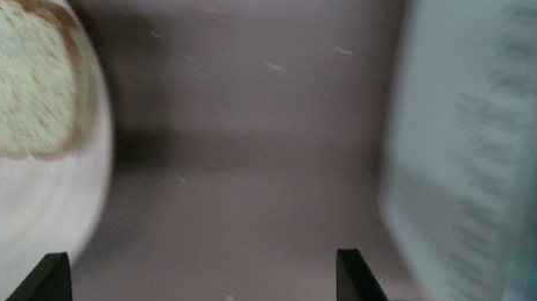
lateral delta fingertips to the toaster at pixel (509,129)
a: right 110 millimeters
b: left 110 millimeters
a

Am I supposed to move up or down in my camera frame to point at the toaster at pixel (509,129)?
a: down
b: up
b

